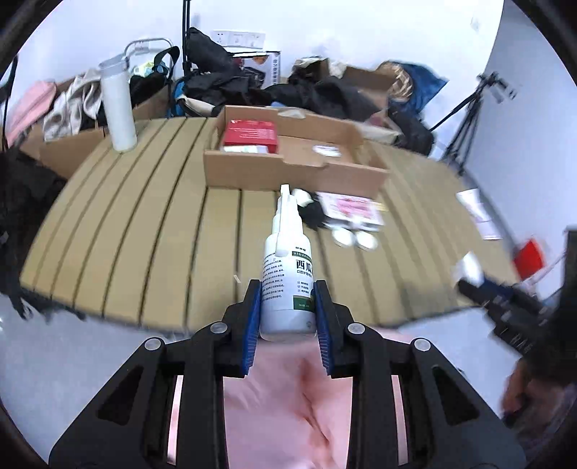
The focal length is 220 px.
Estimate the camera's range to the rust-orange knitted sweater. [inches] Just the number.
can't see any rust-orange knitted sweater
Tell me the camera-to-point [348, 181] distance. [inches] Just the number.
14.5
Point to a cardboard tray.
[289, 170]
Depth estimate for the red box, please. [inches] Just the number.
16.0
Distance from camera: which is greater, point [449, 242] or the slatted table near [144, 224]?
point [449, 242]
